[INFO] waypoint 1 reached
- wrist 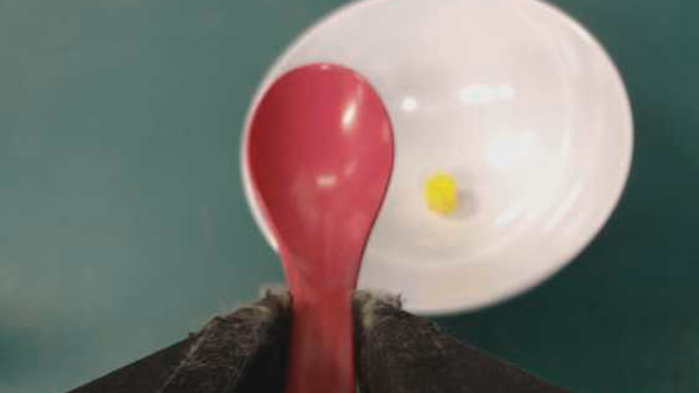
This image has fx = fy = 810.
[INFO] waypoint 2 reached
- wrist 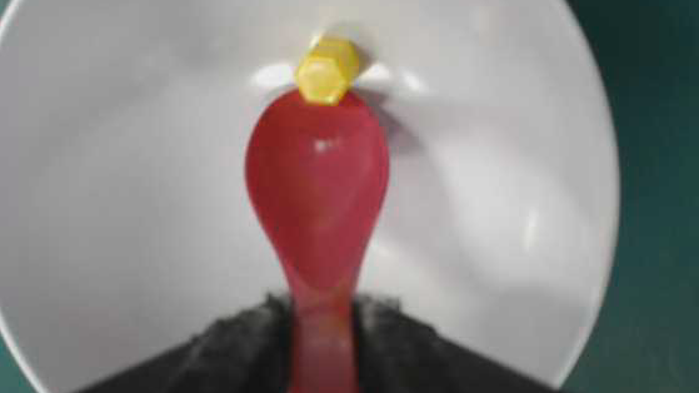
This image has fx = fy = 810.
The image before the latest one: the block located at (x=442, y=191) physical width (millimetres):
15
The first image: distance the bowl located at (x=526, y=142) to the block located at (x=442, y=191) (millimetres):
47
